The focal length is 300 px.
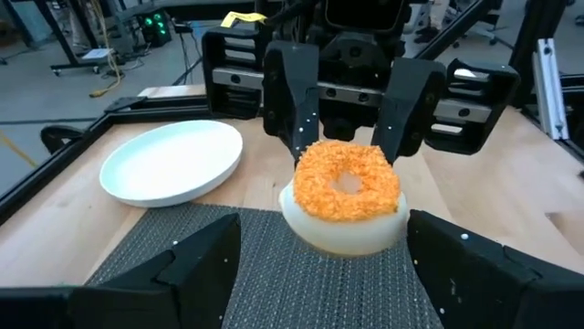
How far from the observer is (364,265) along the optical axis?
27.7 centimetres

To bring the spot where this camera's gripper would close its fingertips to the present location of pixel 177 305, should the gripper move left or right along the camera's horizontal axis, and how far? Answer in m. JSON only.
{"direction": "left", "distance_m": 0.034}

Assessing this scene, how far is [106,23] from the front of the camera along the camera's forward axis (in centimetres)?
384.4

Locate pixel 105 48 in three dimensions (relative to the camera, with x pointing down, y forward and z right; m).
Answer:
(-1.558, 3.841, -2.480)

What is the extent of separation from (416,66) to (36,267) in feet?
1.321

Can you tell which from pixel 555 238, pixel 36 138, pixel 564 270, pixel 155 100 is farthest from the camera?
pixel 36 138

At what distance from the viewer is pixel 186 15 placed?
936 millimetres

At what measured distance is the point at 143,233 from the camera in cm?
33.4

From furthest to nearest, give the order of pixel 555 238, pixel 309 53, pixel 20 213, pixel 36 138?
1. pixel 36 138
2. pixel 20 213
3. pixel 555 238
4. pixel 309 53

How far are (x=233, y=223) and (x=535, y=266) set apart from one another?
7.8cm

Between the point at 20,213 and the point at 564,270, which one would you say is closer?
the point at 564,270

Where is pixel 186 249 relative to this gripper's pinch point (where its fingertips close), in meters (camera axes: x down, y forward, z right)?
(0.002, -0.035, -0.037)

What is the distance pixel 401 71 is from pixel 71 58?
472.4 cm

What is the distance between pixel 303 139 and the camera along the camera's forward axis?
13.5 centimetres

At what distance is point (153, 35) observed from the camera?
444.6 cm

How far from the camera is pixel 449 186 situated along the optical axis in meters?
0.353

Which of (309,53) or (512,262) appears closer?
(512,262)

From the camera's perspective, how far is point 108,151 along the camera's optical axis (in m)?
0.488

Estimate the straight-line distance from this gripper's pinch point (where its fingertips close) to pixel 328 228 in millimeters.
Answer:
10

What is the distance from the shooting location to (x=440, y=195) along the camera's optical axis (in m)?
0.344

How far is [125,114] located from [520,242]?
0.633 m

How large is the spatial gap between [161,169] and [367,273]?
310 mm

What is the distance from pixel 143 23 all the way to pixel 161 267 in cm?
525.8

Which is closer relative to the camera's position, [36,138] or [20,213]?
[20,213]

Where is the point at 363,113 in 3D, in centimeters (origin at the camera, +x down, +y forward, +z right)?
(-3.5, 19.0, 4.5)

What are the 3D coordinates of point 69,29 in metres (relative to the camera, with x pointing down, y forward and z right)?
(-1.762, 3.737, -2.870)

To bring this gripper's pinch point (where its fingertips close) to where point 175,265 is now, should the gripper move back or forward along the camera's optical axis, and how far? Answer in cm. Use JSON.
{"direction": "back", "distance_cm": 4.4}
